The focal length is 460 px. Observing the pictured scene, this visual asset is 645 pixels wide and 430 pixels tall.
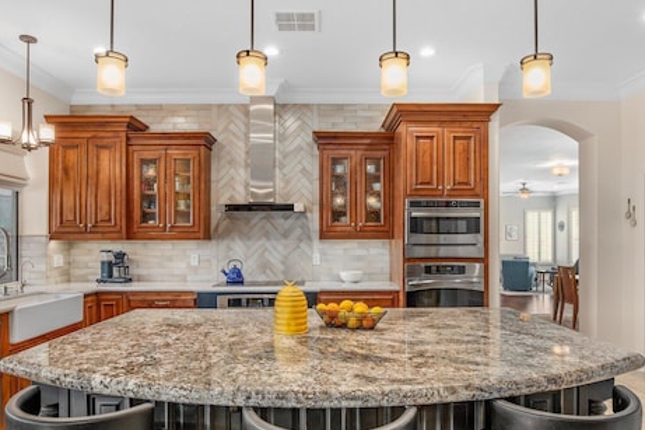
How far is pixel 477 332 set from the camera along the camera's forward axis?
215 centimetres

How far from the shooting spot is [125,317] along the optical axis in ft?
8.38

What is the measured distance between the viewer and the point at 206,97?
5.03 meters

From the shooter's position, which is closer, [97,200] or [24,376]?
[24,376]

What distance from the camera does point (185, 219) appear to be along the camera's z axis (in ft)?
15.4

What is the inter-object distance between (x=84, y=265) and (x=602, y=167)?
5762mm

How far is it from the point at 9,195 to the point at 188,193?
165cm

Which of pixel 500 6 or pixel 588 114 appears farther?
pixel 588 114

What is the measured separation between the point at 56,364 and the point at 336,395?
3.32 ft

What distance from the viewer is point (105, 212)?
4.58 metres

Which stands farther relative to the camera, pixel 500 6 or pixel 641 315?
pixel 641 315

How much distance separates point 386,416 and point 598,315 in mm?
4401

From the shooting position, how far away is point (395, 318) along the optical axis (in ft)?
8.32

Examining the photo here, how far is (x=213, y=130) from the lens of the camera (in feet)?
16.6

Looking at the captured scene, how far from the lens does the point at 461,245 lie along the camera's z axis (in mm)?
4155

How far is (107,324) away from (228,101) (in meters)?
3.26

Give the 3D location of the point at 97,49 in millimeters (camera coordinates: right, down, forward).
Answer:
(-1954, -1428, 4006)

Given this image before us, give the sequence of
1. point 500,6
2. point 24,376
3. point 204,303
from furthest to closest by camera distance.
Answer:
point 204,303 > point 500,6 > point 24,376

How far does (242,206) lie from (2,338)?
2225mm

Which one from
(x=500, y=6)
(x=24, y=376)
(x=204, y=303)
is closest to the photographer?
(x=24, y=376)

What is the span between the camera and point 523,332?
2.14m

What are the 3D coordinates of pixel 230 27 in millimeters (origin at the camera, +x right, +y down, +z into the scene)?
(-725, -1469, 3632)

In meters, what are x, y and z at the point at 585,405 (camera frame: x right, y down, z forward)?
(1.07, 0.78, 1.83)
